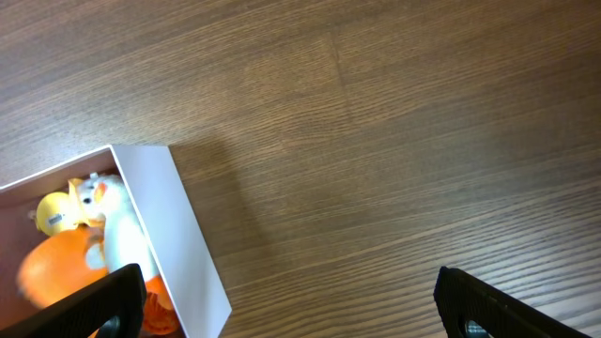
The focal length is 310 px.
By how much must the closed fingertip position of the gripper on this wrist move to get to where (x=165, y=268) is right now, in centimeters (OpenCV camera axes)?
(-10.5, 4.6, 14.6)

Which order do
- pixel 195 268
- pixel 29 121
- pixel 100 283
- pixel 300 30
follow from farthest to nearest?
pixel 29 121, pixel 300 30, pixel 195 268, pixel 100 283

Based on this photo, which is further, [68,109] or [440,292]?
[68,109]

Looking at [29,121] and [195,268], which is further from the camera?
[29,121]

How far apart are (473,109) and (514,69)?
55mm

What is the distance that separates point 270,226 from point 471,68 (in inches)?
10.18

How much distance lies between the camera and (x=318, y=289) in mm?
321

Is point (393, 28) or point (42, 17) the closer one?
point (393, 28)

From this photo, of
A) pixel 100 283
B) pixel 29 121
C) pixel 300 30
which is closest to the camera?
pixel 100 283

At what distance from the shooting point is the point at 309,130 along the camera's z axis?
0.313 meters

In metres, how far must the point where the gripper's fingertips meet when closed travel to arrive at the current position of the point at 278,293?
0.250

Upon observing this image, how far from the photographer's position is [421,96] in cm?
30.5

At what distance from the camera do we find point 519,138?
0.301 m

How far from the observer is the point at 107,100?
325 millimetres

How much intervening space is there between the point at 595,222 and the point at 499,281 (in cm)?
10.9

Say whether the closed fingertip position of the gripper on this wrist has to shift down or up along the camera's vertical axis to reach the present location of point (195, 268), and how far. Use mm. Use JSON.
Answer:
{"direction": "down", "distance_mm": 60}

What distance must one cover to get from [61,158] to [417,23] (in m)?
0.403

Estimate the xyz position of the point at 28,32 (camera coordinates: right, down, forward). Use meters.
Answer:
(-0.292, -0.147, 0.328)

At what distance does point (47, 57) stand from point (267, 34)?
0.242m

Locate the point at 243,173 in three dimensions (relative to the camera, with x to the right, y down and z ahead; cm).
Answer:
(-5.6, 0.6, 31.9)

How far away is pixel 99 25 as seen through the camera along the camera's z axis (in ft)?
1.058

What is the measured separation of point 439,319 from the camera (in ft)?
1.032

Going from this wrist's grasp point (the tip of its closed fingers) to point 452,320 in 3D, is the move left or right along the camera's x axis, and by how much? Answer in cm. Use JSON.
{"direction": "right", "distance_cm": 4.5}

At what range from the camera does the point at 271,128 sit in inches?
12.41

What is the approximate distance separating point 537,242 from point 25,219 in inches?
21.46

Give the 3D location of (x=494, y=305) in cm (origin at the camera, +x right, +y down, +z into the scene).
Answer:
(4.5, 3.2, 6.9)

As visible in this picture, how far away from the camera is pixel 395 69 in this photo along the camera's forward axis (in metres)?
0.305
